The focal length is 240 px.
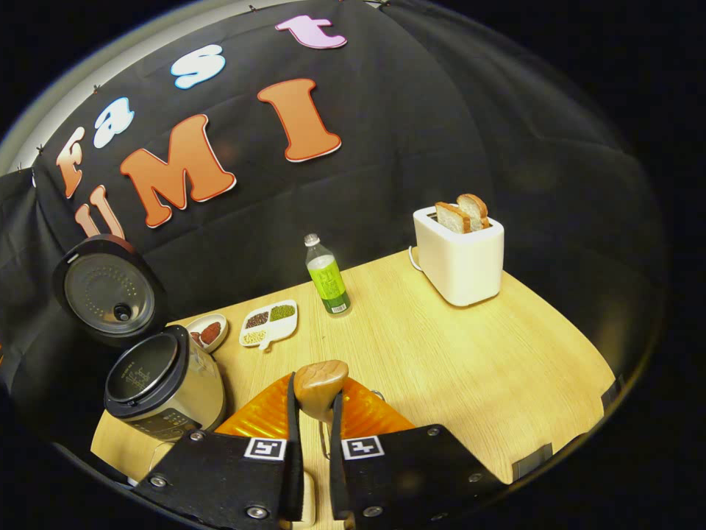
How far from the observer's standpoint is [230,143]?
1.750ft

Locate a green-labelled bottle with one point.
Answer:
(327, 275)

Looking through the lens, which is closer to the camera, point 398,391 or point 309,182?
point 398,391

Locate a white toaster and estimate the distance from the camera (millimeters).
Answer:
[459, 254], 375 millimeters

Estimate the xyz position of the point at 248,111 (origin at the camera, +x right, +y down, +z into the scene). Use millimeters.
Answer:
(-277, -518, 497)

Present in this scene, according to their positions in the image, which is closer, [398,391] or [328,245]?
[398,391]

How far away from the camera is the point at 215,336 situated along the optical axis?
545 millimetres

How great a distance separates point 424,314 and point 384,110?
2.149 ft

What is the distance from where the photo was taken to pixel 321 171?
0.63 meters

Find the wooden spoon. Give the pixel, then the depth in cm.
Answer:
(319, 384), 10.7 cm

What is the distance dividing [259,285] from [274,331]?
298 mm

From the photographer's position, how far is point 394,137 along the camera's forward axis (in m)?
0.62

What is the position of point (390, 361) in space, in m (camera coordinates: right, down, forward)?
(0.071, 0.187, 0.376)

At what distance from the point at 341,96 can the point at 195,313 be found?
3.418ft

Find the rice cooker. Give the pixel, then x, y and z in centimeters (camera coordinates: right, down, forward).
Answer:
[162, 386], at (-26.2, 20.1, 20.7)

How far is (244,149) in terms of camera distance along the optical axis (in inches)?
21.82

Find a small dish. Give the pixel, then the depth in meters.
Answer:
[208, 332], 0.576 meters

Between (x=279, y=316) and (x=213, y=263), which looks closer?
(x=279, y=316)

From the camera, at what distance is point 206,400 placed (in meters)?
0.26

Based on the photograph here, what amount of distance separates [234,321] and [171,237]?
1.312 ft

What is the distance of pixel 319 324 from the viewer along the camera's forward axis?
526 millimetres

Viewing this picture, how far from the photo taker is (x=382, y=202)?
2.325 feet

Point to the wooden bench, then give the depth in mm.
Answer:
[486, 367], 295 mm
